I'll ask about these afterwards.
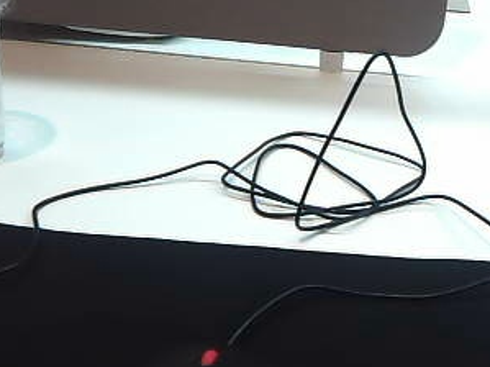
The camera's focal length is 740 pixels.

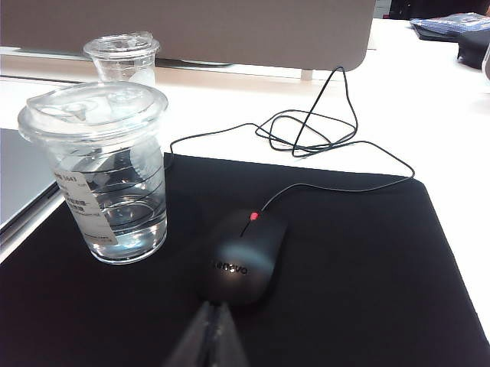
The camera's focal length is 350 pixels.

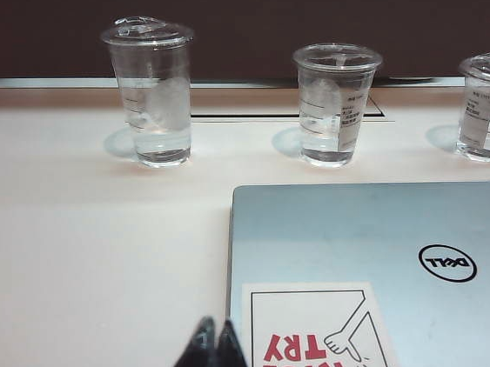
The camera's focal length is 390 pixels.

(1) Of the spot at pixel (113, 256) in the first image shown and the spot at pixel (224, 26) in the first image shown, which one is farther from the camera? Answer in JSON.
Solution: {"value": "spot at pixel (224, 26) in the first image shown"}
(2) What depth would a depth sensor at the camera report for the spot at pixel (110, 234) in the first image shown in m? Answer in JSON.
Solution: {"value_m": 0.450}
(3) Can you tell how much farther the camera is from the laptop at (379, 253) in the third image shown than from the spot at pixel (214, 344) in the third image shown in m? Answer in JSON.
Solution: {"value_m": 0.043}
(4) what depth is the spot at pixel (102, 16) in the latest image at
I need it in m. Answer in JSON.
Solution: {"value_m": 0.652}
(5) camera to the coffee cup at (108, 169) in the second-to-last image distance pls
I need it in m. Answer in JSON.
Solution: {"value_m": 0.231}
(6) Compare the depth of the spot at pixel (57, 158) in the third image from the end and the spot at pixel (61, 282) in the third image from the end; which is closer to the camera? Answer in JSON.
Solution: {"value": "spot at pixel (61, 282) in the third image from the end"}
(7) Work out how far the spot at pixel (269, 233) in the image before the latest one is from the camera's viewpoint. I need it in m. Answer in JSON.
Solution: {"value_m": 0.288}
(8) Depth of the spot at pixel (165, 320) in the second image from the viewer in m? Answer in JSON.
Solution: {"value_m": 0.243}
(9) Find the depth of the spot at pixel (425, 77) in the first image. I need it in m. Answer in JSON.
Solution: {"value_m": 0.714}
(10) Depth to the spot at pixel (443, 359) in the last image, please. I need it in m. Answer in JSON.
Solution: {"value_m": 0.232}
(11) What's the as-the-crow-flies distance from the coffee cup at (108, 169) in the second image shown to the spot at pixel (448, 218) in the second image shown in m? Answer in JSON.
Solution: {"value_m": 0.314}
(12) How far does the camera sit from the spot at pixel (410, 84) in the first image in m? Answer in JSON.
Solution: {"value_m": 0.694}
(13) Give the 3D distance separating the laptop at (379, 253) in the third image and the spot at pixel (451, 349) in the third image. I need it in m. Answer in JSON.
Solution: {"value_m": 0.087}
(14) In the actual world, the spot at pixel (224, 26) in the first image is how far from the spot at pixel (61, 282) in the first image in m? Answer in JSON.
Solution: {"value_m": 0.381}
